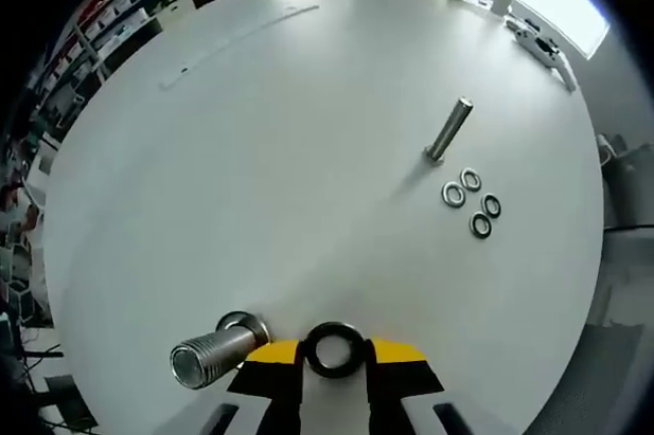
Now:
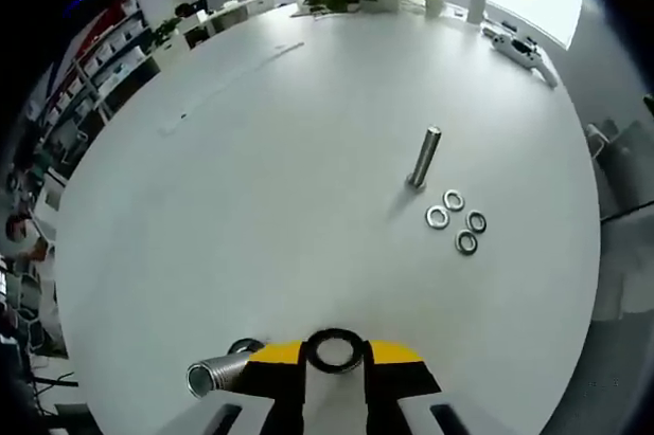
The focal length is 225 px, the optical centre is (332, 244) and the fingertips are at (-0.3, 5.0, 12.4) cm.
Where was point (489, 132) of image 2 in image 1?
[508, 118]
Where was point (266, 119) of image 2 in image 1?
[273, 76]
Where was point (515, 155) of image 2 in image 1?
[533, 145]
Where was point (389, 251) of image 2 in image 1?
[400, 225]
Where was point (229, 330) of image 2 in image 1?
[220, 305]
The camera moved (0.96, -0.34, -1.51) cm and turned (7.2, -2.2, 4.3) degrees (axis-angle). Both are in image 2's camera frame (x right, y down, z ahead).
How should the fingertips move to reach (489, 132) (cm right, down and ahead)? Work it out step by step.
Match in image 1: (508, 118)
Lens distortion: too large to triangulate
Depth: about 18.3 cm
Right of the camera: about 17.5 cm
Down from the camera: about -12.5 cm
Offset = (right, down, depth) - fingertips = (17.5, -12.5, 18.3) - (-0.3, 5.0, 12.4) = (17.8, -17.5, 5.9) cm
Between the fingers? no
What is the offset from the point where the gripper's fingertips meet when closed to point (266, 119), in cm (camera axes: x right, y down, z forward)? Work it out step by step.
Match in image 1: (273, 76)
Lens distortion: too large to triangulate
Depth: about 21.1 cm
Right of the camera: about -7.3 cm
Down from the camera: about -13.8 cm
Offset = (right, down, depth) - fingertips = (-7.3, -13.8, 21.1) - (-0.3, 5.0, 12.4) = (-7.0, -18.8, 8.7) cm
Between the fingers? no
